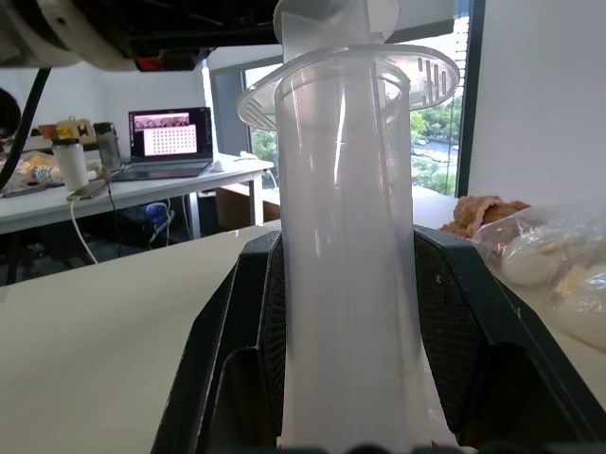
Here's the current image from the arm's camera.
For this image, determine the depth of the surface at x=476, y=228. 43.0 centimetres.
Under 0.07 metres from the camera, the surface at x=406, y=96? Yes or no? No.
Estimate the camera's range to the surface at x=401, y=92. 9.3 centimetres.
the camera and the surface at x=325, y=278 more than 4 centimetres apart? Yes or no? Yes.
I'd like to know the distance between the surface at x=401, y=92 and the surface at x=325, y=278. 5.0 centimetres.
